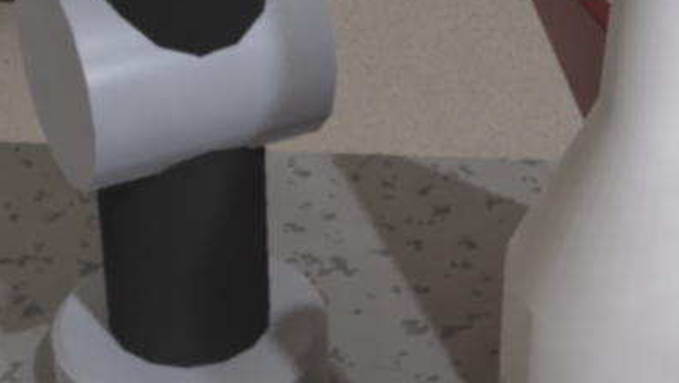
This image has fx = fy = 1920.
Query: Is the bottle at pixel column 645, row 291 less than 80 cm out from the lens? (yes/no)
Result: Yes.
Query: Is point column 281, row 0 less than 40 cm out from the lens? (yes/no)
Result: No.
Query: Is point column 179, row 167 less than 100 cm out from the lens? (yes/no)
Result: Yes.
